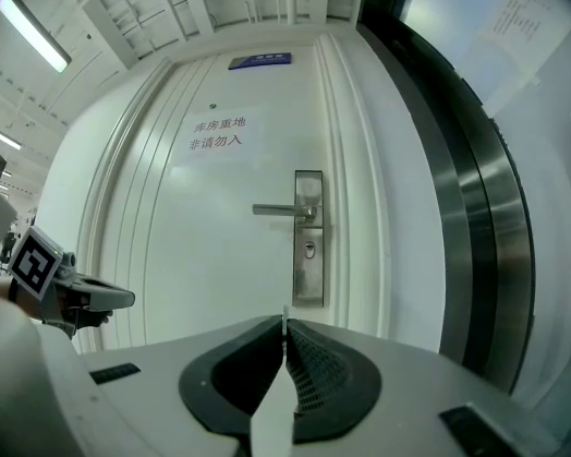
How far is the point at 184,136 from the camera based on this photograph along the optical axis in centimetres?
49.3

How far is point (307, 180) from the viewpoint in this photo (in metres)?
0.41

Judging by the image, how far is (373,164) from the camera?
1.172 ft

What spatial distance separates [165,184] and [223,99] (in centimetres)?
38.8

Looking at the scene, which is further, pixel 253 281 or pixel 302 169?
pixel 302 169

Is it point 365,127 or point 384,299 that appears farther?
point 365,127

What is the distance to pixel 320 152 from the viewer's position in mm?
437

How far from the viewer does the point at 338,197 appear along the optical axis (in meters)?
0.37

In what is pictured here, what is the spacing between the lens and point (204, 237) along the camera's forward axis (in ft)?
1.33

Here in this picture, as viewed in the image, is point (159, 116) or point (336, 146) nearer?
point (336, 146)

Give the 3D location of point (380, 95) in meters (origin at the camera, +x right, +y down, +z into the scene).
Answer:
(0.339, -0.487, 0.452)

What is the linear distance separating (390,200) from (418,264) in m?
0.17

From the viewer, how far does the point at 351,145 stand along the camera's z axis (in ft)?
1.27

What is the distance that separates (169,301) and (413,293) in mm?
618

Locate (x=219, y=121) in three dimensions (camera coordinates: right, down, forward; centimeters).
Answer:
(-22.8, -36.9, 49.4)

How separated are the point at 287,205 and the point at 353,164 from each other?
0.20m

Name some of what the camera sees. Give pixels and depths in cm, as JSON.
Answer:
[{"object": "plate", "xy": [308, 238], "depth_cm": 37.7}]

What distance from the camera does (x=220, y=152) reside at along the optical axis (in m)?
0.46
